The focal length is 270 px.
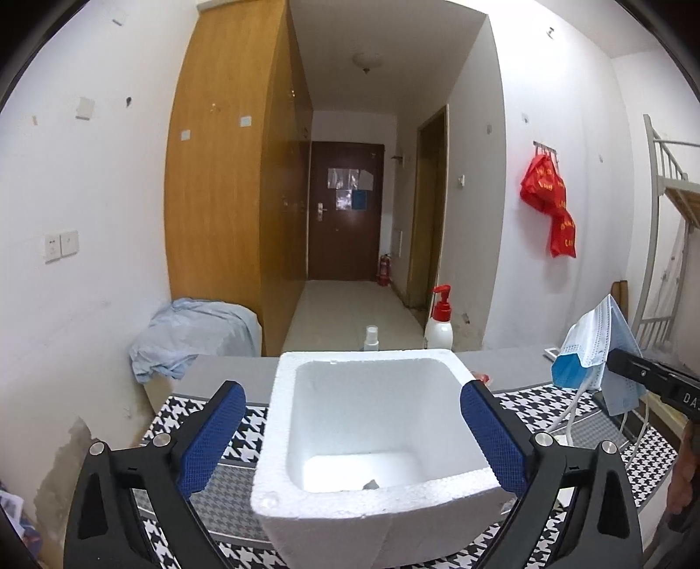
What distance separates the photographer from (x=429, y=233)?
2.71 metres

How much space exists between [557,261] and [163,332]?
2.25 metres

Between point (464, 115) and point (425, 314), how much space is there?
6.423 ft

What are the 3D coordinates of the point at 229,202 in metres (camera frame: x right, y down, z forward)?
(-0.633, -0.524, 1.215)

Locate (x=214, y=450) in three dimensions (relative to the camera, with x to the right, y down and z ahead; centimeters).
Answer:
(-4.9, 5.2, 7.6)

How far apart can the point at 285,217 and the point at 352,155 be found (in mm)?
2075

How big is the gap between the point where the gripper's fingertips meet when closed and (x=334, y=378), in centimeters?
13.5

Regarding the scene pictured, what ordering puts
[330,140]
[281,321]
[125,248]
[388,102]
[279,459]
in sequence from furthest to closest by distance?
[330,140], [388,102], [281,321], [125,248], [279,459]

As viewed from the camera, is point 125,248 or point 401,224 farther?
point 401,224

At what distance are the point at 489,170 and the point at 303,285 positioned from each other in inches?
108.35

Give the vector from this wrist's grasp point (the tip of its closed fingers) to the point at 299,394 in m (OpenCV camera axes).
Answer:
(-0.047, 0.045, 0.098)

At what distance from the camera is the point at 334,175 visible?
11.482 ft

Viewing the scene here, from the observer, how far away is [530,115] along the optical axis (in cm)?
101.4

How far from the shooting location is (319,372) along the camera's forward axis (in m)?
0.26

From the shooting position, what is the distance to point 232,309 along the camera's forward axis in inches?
51.79

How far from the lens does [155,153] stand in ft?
3.16

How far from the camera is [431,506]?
0.362ft

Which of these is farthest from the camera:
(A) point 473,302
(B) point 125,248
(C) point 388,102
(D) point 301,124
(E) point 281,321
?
(C) point 388,102

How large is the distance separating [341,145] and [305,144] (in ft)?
2.54

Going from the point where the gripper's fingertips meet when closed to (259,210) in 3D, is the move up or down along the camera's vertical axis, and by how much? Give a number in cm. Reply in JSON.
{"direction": "up", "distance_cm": 51.6}

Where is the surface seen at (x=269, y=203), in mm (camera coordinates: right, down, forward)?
(-485, -594, 1448)

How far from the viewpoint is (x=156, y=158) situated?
98.9 cm

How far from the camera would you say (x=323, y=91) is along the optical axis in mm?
2514

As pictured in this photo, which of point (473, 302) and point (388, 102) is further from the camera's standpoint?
point (388, 102)

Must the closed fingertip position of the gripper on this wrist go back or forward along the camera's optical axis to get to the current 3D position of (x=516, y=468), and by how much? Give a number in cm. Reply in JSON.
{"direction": "back", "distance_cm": 7.0}

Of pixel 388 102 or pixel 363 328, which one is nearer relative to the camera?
pixel 363 328

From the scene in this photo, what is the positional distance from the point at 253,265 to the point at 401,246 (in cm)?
228.4
